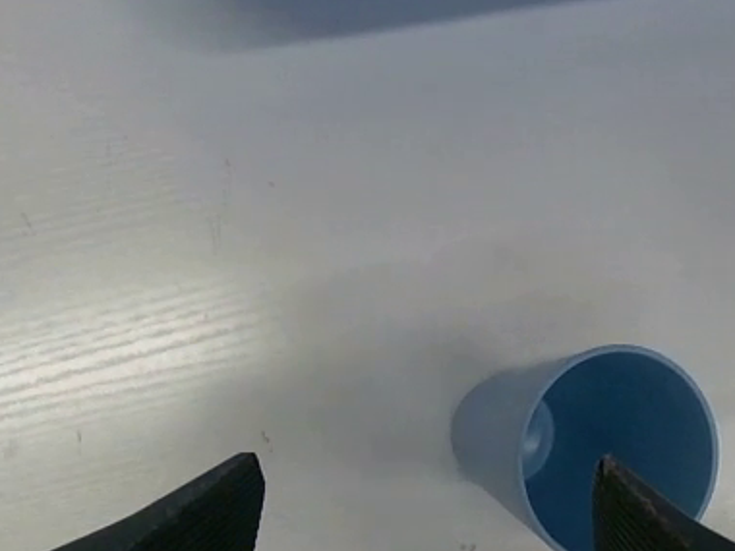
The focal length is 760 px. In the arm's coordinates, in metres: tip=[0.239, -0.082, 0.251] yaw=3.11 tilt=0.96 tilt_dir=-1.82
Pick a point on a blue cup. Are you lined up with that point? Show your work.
Blue cup: at (532, 408)
Spot straight below the gripper: (300, 434)
Gap right in the picture ~ 0.071 m
Gap up in the picture ~ 0.012 m
Picture right, in the arm's axes = (cos(yaw), sin(yaw)) = (cos(3.11), sin(3.11)) = (-1.000, 0.032)
Picture up, in the arm's axes = (-sin(yaw), cos(yaw)) = (-0.032, -1.000)
Move = gap right * picture right + gap up * picture up = 0.071 * (-1.000, 0.032) + 0.012 * (-0.032, -1.000) = (-0.071, -0.010) m
Target = tip + move = (0.239, -0.082) + (-0.071, -0.010) = (0.168, -0.092) m
Distance to move = sqrt((-0.071)**2 + (-0.010)**2) = 0.072 m
Lined up (within 0.02 m)? 0.072 >= 0.02, so no
